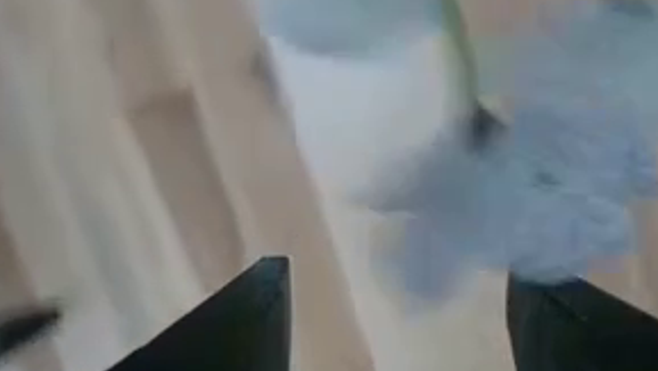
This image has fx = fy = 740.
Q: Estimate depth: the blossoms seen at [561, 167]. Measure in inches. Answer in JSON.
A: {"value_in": 12.2}
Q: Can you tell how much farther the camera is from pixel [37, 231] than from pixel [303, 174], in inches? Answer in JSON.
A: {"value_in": 2.0}
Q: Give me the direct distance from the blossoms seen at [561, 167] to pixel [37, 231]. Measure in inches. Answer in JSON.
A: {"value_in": 10.6}
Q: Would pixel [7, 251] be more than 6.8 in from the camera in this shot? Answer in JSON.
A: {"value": true}
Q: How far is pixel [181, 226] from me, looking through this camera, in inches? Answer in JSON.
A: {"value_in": 14.5}
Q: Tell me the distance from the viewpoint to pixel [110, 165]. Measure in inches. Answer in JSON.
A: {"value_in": 14.6}
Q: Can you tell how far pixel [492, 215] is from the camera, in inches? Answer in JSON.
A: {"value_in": 12.7}
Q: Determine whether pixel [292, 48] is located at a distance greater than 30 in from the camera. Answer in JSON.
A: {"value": false}
